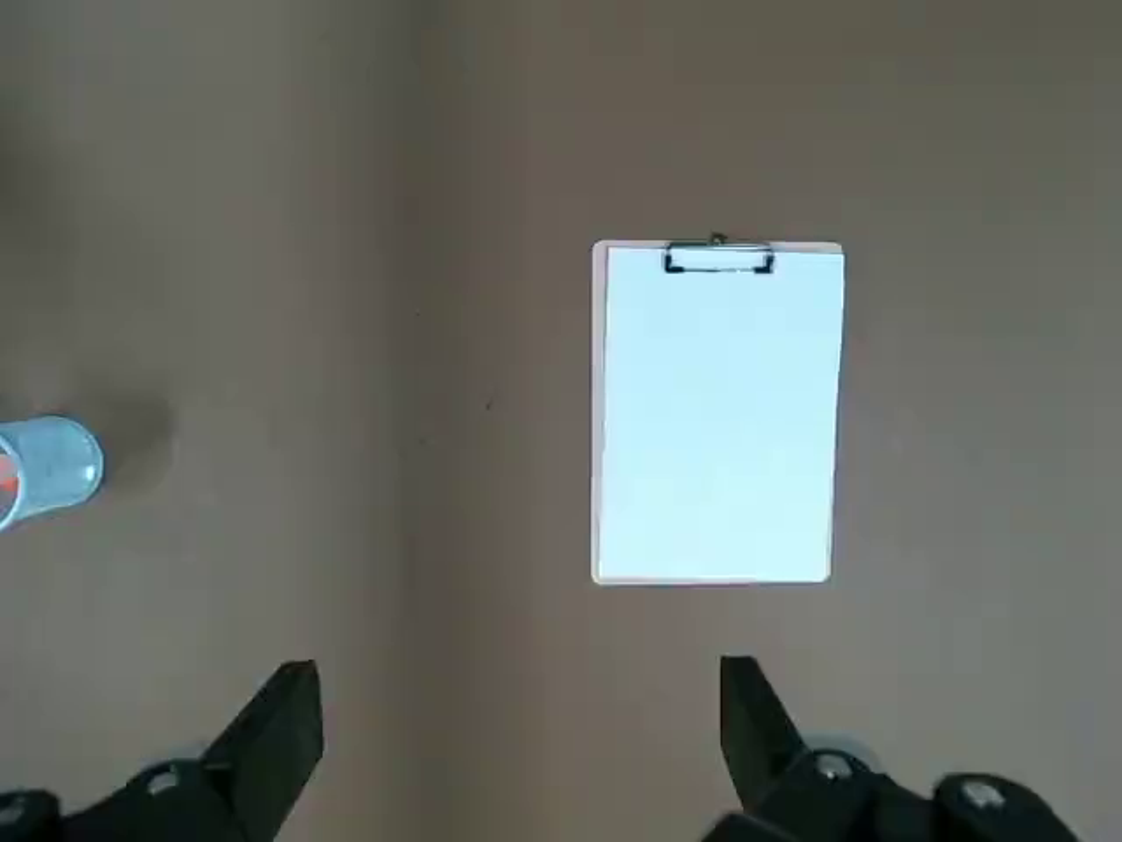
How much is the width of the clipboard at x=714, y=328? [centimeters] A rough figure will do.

About 22 cm.

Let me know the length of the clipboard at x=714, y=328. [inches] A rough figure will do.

It comes to about 12 in.

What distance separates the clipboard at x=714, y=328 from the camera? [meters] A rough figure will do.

0.60 m from the camera.

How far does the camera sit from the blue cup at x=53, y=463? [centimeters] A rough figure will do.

The blue cup at x=53, y=463 sits about 55 cm away.

